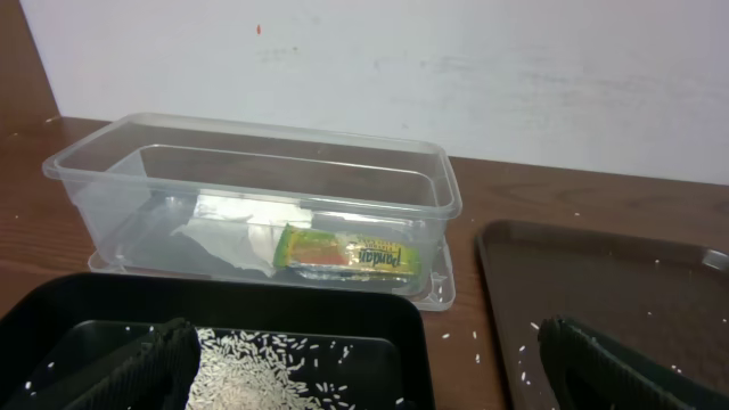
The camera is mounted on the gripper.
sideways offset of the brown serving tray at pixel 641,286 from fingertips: right: 11 inches
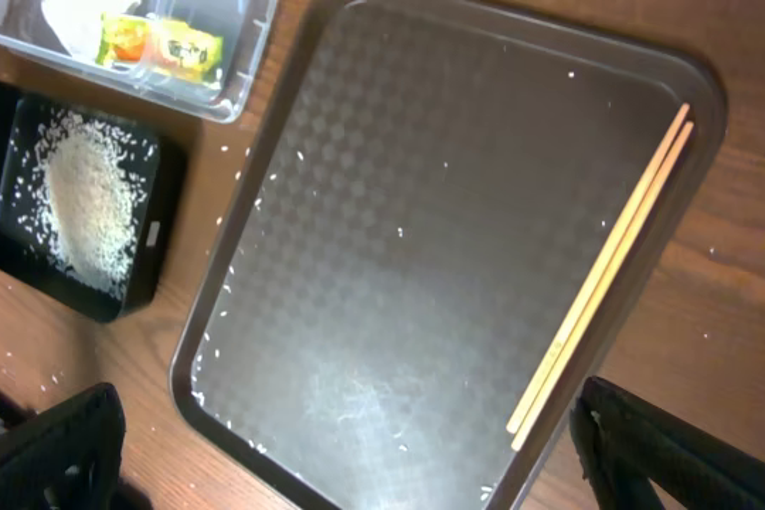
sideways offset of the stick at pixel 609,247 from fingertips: right: 7 inches
